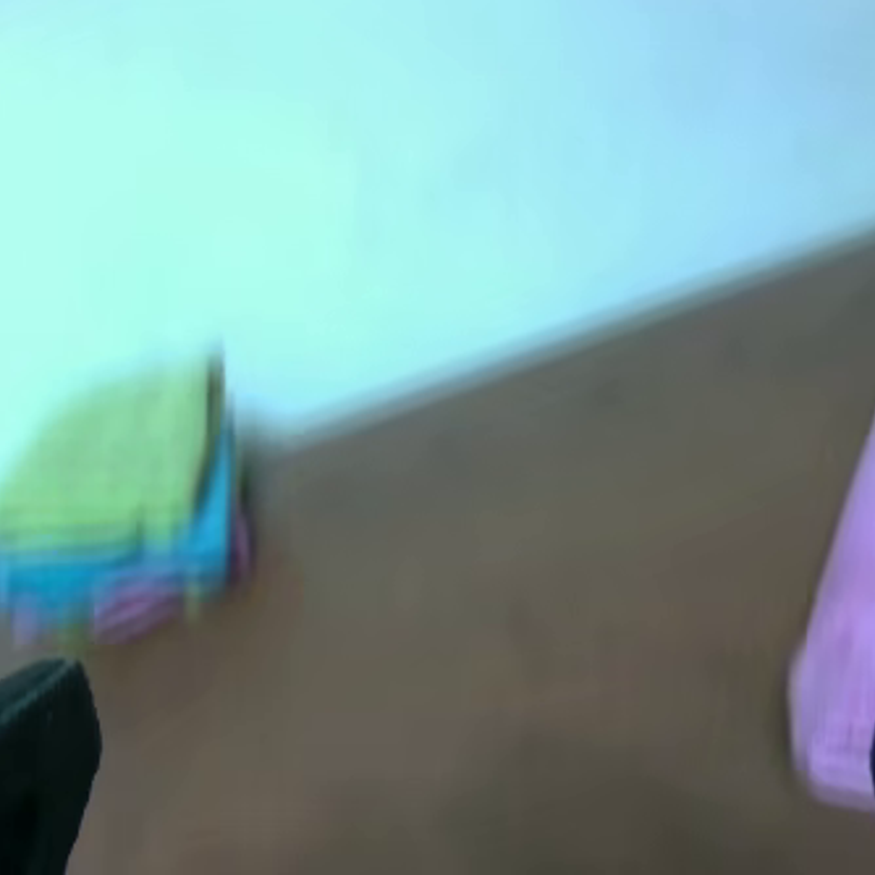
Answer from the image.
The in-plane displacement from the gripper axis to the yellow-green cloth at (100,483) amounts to 214 mm to the left and 178 mm down.
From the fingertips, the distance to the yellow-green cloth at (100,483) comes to 439 mm.
